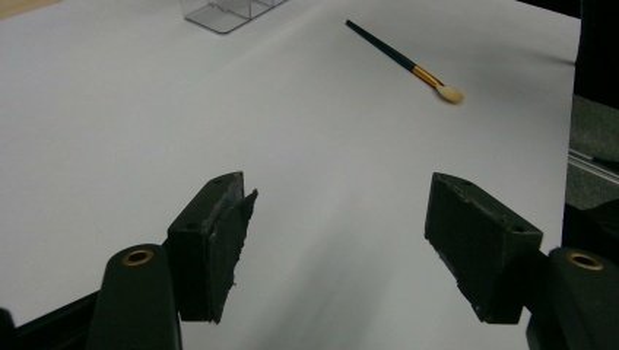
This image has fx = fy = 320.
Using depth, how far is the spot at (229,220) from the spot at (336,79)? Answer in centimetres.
around 23.8 centimetres
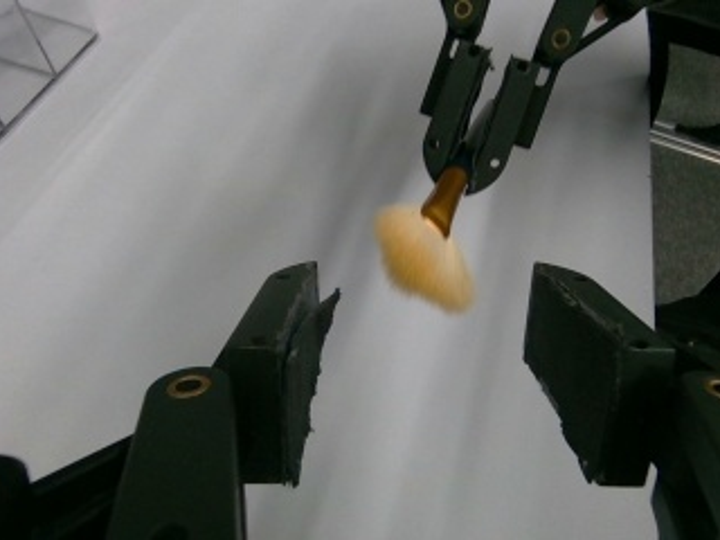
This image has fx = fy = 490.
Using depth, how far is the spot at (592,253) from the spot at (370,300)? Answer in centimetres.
around 11.9 centimetres
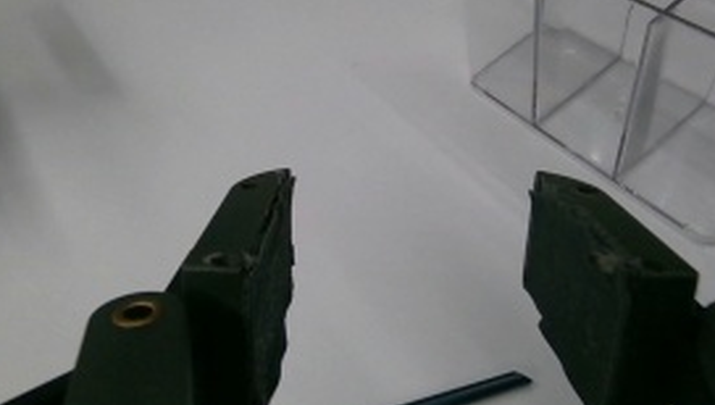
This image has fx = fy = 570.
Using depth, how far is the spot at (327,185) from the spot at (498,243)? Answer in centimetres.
around 7.9 centimetres
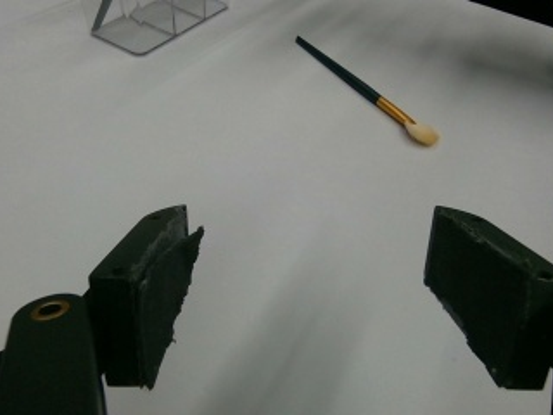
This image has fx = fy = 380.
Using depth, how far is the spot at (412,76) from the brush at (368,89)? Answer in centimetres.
around 5.8 centimetres
